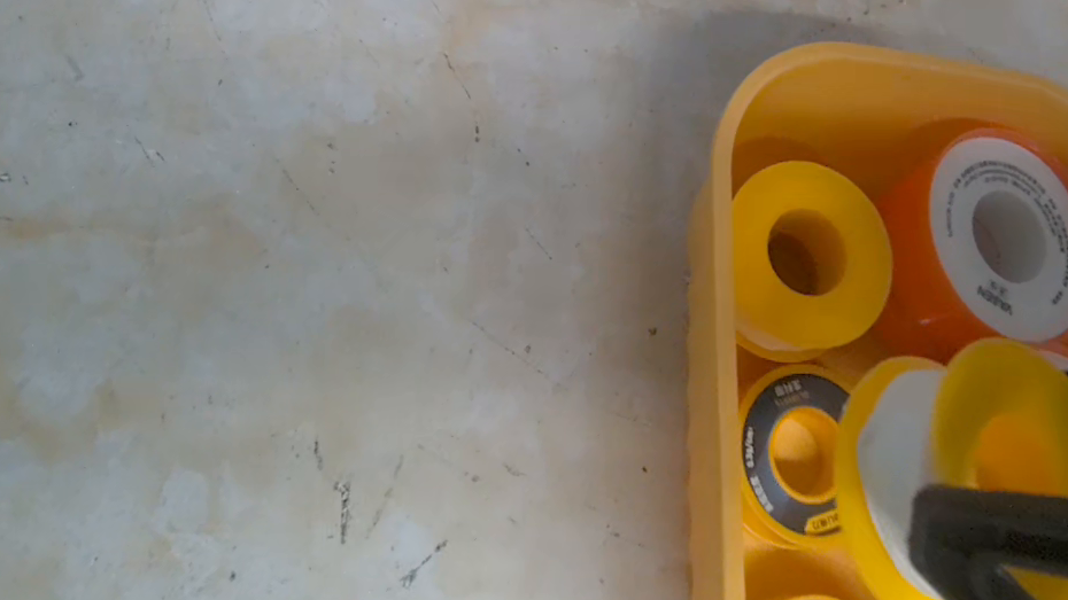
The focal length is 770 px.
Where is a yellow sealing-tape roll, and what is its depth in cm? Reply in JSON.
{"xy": [813, 256], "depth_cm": 26.3}
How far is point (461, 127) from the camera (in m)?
0.282
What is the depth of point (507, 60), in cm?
29.6
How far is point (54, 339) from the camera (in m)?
0.230
